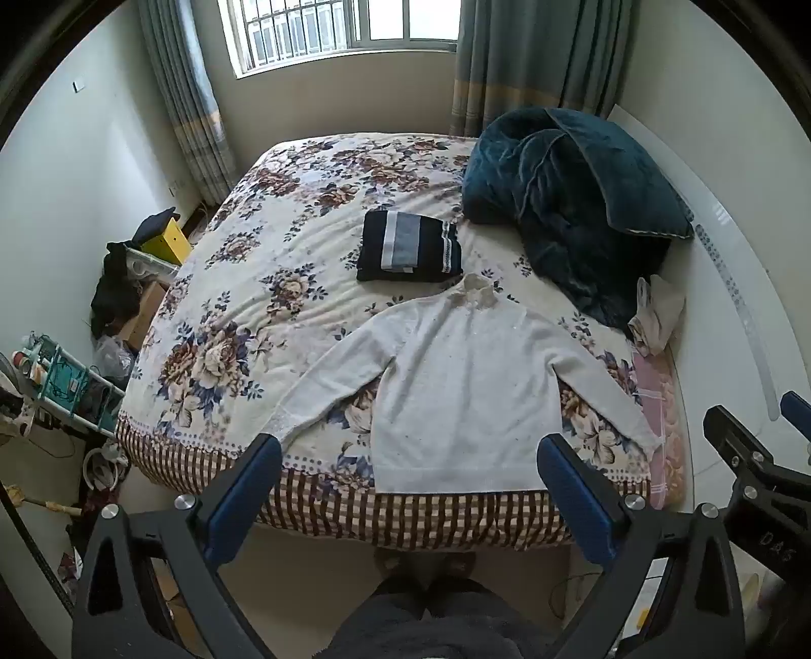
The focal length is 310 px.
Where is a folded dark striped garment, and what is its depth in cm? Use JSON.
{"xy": [408, 246], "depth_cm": 89.8}
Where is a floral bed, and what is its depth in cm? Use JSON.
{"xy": [253, 284], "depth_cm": 92.7}
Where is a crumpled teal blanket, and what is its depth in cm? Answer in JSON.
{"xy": [573, 203], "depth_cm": 86.4}
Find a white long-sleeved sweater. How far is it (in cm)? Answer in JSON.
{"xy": [456, 386], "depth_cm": 74.5}
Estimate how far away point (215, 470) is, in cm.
62.9
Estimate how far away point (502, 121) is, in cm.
103.4
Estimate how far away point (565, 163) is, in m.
0.858
